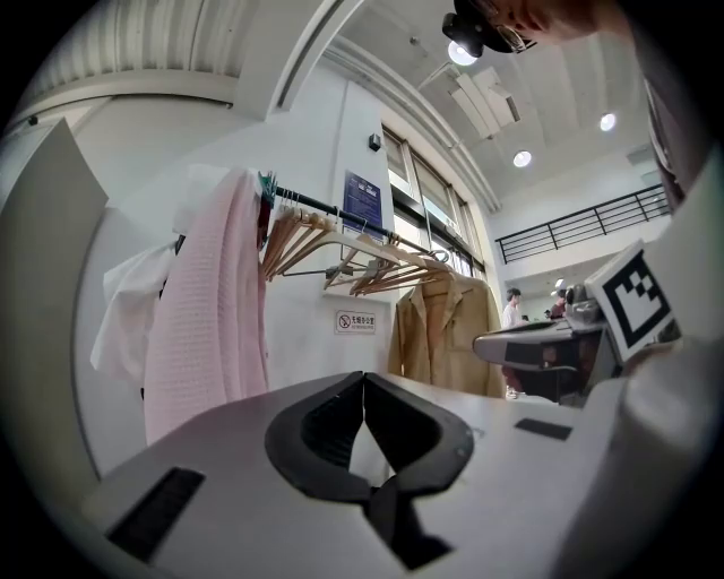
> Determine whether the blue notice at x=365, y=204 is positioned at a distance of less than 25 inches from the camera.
No.
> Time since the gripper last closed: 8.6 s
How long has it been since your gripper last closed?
8.6 seconds
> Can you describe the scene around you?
I'm in a bright, white-walled indoor space with a clothes rail, tall windows and ceiling lights. Clothes and hangers are on the rail, and a few people can be seen, including one close to the camera at the top right. A black gripper is in front of me, and a black-and-white square marker is on the right.
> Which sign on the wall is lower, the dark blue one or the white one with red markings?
The white sign with red markings is below the dark blue one.
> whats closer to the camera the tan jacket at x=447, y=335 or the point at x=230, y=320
point at x=230, y=320
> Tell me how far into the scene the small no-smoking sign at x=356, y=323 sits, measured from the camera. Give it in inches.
34.7
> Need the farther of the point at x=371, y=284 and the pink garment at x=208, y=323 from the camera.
point at x=371, y=284
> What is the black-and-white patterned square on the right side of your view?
It is a printed fiducial marker, the kind used for visual tracking.
